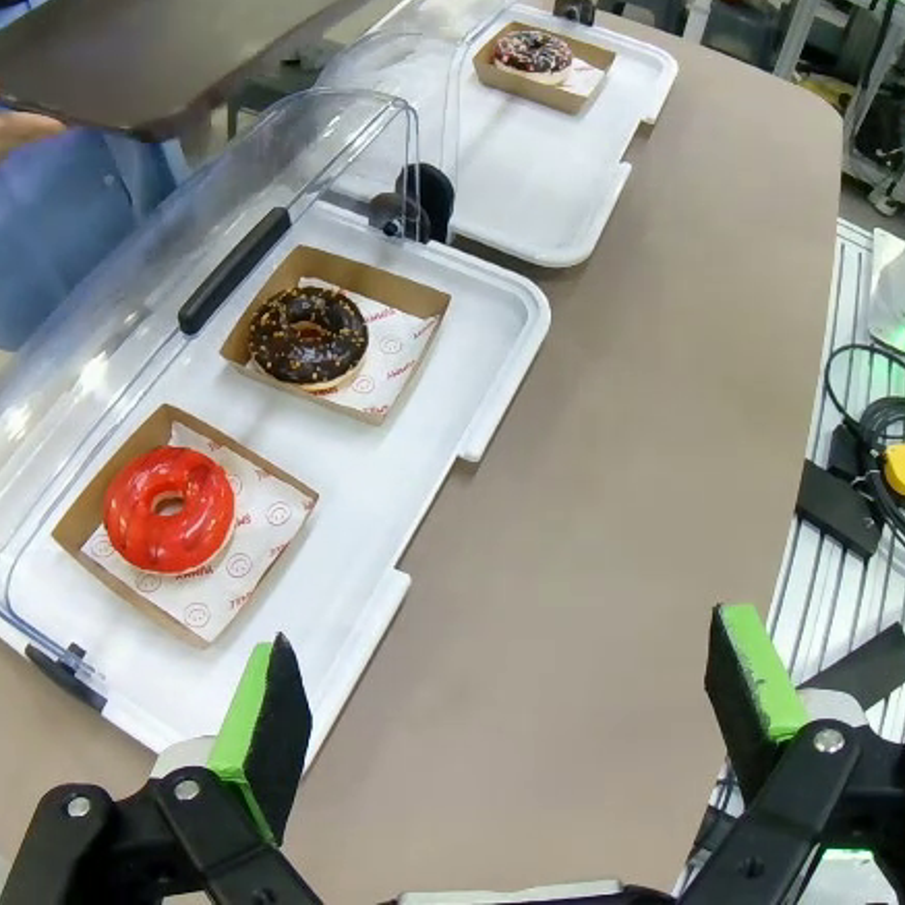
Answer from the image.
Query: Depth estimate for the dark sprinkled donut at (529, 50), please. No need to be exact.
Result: 807 millimeters.
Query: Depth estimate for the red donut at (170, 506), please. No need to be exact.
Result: 493 millimeters.
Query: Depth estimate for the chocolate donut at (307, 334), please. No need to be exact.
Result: 573 millimeters.
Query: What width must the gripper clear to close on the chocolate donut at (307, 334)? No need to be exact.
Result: 90 millimeters.
